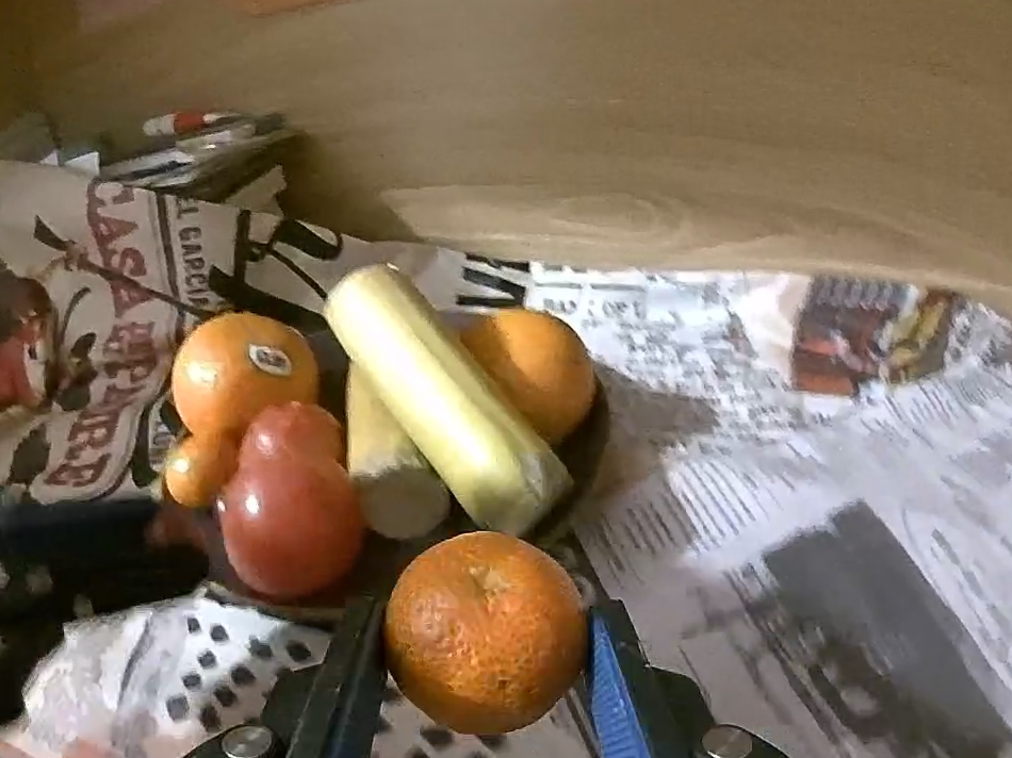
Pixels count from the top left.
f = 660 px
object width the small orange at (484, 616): 35 millimetres.
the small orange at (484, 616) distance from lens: 106 millimetres.
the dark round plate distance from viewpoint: 232 millimetres.
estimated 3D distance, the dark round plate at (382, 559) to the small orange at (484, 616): 132 millimetres.
